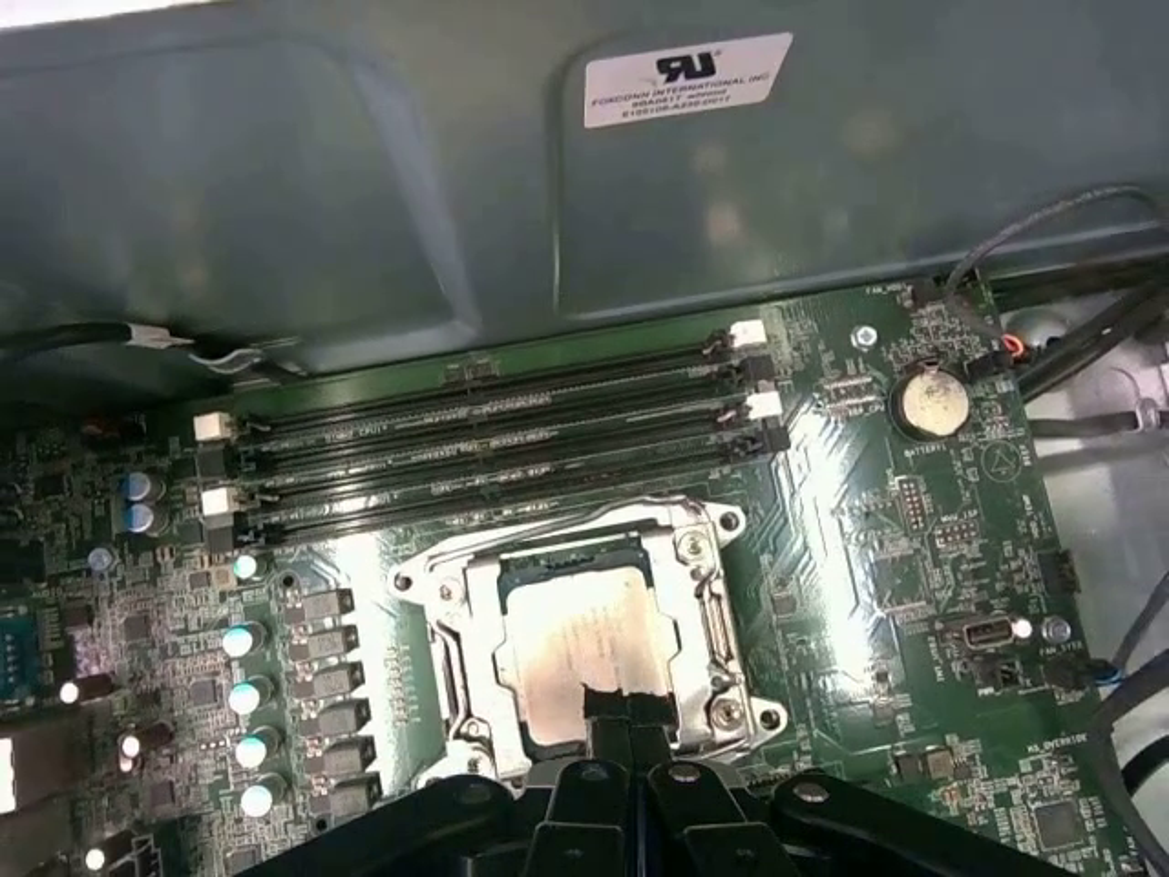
As the camera sees it, how much left or right, up or down, and forward or back does the coin battery at (934, 399) need to travel to get to the open metal-framed socket at (709, 547)? I need it in cm.
6.8 centimetres to the left / 4.3 centimetres down / 0.7 centimetres back
In the robot's view, is the coin battery at (934, 399) wider than 4.8 centimetres? True or false?
False
The cpu at (570, 644) is fixed in place; which horizontal direction should the coin battery at (934, 399) be shifted to reach it?
Left
For the coin battery at (934, 399) to reach the cpu at (570, 644), which vertical direction in the image does it need to move?
Down
